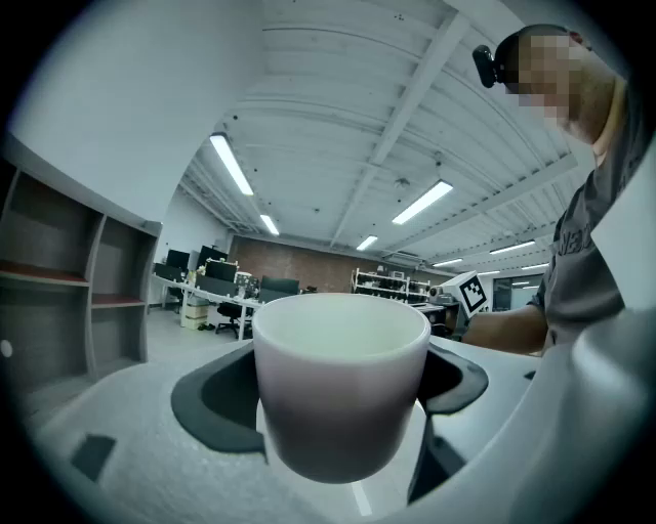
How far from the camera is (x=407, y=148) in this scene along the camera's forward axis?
154.7 centimetres

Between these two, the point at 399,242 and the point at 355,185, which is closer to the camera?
the point at 355,185

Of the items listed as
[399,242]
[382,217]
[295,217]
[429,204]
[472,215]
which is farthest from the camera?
[399,242]

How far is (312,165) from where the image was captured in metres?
2.120

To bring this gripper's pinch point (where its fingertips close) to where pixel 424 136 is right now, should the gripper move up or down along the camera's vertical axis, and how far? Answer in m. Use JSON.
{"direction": "up", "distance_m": 1.471}

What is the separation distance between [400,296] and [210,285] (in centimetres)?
567.0

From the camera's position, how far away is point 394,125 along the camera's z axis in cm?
112.0

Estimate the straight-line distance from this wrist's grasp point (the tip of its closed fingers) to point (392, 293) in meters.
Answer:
5.803

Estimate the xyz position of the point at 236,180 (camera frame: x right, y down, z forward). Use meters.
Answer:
(-1.416, -1.210, 1.931)

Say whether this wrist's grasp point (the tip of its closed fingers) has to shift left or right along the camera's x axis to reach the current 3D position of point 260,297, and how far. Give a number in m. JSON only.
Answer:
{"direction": "left", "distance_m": 1.158}

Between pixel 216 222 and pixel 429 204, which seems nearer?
pixel 429 204

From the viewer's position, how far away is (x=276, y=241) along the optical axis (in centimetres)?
520.2

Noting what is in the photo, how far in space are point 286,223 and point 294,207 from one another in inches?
48.70

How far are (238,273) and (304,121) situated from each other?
8.347ft

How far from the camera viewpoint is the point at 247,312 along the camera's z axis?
281.7 cm

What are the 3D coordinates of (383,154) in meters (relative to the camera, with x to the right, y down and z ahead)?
(0.584, -1.221, 1.494)

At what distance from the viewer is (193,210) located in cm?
330.9

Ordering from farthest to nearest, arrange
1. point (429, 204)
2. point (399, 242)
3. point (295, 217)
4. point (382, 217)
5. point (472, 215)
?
1. point (399, 242)
2. point (295, 217)
3. point (382, 217)
4. point (472, 215)
5. point (429, 204)

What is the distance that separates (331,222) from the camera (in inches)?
161.81

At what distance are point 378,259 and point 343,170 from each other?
13.332 feet

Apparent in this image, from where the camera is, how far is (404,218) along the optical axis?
8.032 ft

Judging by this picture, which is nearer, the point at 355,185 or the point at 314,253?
the point at 355,185

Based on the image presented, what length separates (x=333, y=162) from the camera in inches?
79.21

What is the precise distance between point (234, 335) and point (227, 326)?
8.73 inches

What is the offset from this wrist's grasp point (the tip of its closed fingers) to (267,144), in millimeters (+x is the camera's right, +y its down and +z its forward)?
(-782, -1457, 1402)

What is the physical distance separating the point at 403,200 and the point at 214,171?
361.0 cm

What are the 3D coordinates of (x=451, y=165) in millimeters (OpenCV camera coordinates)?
(1585, -1289, 1555)
